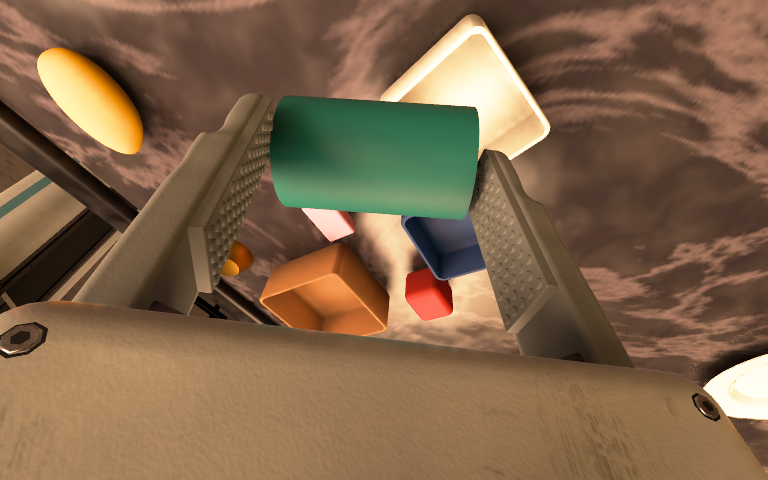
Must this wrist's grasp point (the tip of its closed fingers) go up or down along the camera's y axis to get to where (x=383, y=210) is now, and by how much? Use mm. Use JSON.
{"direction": "down", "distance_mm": 26}

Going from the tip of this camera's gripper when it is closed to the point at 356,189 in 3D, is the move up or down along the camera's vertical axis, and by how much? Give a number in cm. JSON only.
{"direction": "down", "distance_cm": 1.9}

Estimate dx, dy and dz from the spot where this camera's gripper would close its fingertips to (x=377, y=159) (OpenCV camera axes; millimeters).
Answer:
(0, 9, -15)

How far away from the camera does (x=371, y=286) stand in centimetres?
44.2

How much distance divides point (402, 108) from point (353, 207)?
4.2 cm

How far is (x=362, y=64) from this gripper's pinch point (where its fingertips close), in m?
0.181

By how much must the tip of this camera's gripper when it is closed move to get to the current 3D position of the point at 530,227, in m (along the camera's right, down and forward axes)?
(0.046, 0.035, -0.036)

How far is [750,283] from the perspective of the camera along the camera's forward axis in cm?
41.1

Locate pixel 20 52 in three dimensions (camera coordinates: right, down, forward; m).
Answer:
(-0.317, -0.164, 0.306)

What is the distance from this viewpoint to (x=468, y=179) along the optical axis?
127 mm

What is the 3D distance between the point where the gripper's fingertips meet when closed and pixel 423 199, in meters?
0.030

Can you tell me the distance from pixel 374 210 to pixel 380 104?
4.1cm

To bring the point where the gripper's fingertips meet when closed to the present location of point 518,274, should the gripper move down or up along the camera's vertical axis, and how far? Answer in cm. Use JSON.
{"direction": "down", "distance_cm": 4.8}

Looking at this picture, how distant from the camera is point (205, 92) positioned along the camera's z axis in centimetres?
31.6

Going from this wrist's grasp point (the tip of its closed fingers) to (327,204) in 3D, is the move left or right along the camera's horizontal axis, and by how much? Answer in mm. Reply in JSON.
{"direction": "left", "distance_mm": 20}

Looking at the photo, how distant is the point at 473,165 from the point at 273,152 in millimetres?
72

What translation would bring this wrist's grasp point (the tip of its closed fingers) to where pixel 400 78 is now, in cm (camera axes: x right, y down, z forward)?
(1.6, -9.2, 14.3)

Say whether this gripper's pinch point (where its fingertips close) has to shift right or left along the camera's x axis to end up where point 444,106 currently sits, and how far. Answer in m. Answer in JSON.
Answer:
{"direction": "right", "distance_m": 0.026}

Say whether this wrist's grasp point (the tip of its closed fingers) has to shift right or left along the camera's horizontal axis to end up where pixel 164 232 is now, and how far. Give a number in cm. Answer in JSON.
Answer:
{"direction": "left", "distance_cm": 4.0}

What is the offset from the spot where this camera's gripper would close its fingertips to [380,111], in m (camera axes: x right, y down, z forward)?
(0.001, -0.009, -0.011)
